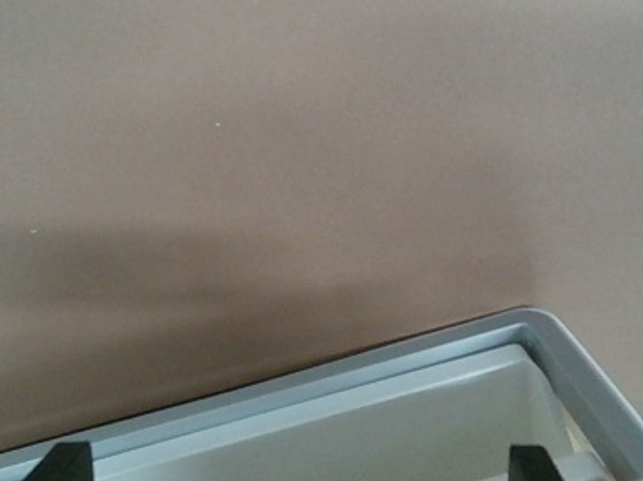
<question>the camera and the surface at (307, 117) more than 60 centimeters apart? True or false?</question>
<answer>false</answer>
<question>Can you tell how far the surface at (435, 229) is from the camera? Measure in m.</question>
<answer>around 0.288 meters</answer>
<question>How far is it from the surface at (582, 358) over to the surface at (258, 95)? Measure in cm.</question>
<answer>around 16.0 centimeters</answer>
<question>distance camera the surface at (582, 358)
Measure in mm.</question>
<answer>around 272 millimeters</answer>
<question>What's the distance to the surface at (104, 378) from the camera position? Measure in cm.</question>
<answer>around 30.2 centimeters</answer>
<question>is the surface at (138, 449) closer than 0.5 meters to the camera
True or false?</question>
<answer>true</answer>
